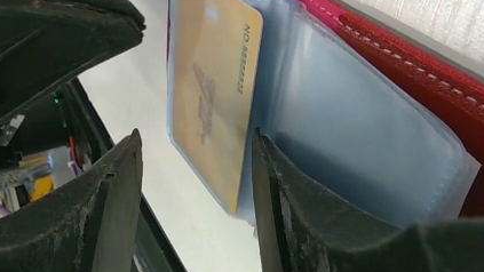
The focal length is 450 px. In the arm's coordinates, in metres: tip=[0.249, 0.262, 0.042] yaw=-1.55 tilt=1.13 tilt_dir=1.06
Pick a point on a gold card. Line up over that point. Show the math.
Gold card: pixel (217, 29)
Spot straight below the gripper: (234, 134)
Offset right in the picture ~ -0.009 m
Offset up in the picture ~ 0.035 m
Picture right, in the arm's axes = (cos(yaw), sin(yaw)) = (cos(-1.55), sin(-1.55)) = (0.021, -1.000)
Picture up, in the arm's axes = (-sin(yaw), cos(yaw)) = (1.000, 0.021)
Move = offset right * picture right + offset up * picture up = -0.009 * (0.021, -1.000) + 0.035 * (1.000, 0.021) = (0.035, 0.010) m
Target = tip + move = (0.249, 0.262) + (0.035, 0.010) = (0.284, 0.272) m
Length of the move = sqrt(0.035**2 + 0.010**2) = 0.036 m
Lined up to begin with (within 0.02 m)? 0.036 >= 0.02, so no
